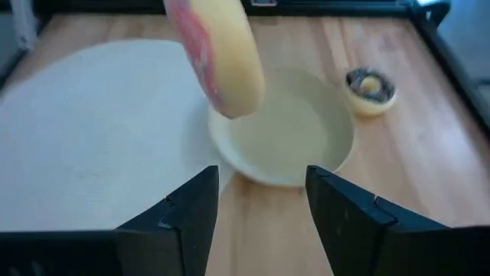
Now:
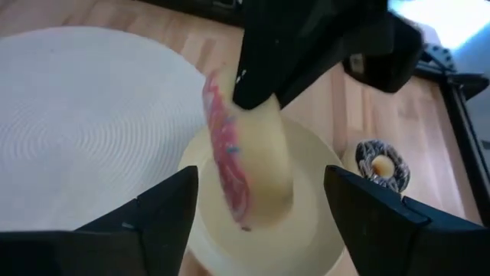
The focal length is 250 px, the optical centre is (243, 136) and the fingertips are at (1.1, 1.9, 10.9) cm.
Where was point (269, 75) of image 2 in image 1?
out of view
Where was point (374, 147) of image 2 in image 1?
[361, 71]
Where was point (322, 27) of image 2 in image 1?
out of view
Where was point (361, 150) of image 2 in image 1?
[350, 76]
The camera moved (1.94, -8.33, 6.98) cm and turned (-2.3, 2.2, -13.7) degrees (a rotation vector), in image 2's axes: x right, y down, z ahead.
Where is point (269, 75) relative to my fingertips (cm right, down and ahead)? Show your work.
In image 1: out of view, so can't triangulate
Depth ≈ 10.1 cm
Right of the camera = (x - centre x) · depth / focal length = (269 - 243) · 10.1 / 250 = 1.1 cm
Down from the camera = (y - centre y) · depth / focal length = (75 - 136) · 10.1 / 250 = -2.5 cm
From the fingertips = (right, down, depth) - fingertips = (1.1, -2.5, 10.1) - (1.1, 1.9, 10.9) = (0.0, -4.4, -0.8) cm
Between the fingers? no
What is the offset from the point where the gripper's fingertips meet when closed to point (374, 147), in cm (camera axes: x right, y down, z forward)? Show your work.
In image 1: (361, 71)
Lens distortion: small
Without the rotation = (361, 71) rotated by (2.3, -2.2, 13.7) degrees = (364, 90)
Shift in y = 90 - 147 = -57 px
Pixels from centre = 90 - 136 = -46 px
Depth = (focal length · move down - pixels from centre · move ahead) / shift = (250 · (-8.33) - (-46) · 6.98) / (-57) = (-2082.5 - (-321.08)) / (-57) = -1761.42 / (-57) = 30.9 cm
Right of the camera ≈ 16.4 cm
Down from the camera ≈ 1.4 cm
From the fingertips = (right, down, depth) - fingertips = (16.4, 1.4, 30.9) - (1.1, 1.9, 10.9) = (15.3, -0.5, 20.0) cm
Between the fingers? no
